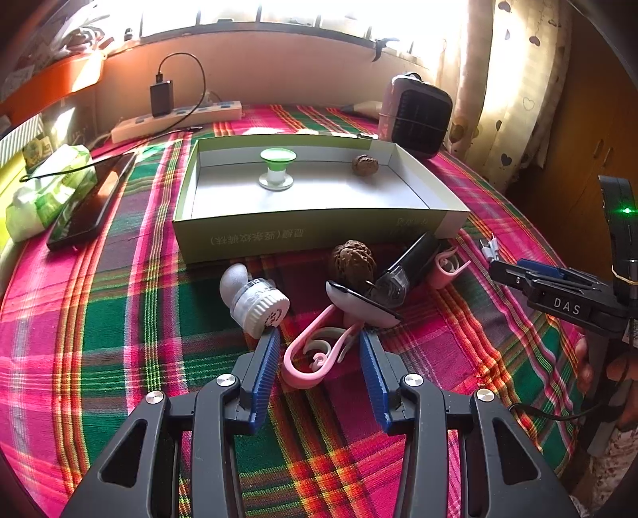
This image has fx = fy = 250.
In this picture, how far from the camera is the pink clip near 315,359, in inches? 4.6 inches
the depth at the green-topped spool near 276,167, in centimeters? 20.6 centimeters
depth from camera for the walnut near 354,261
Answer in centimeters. 14.0 centimeters
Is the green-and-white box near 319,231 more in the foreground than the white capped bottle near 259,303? no
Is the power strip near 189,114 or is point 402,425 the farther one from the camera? the power strip near 189,114
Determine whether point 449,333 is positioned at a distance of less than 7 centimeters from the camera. no
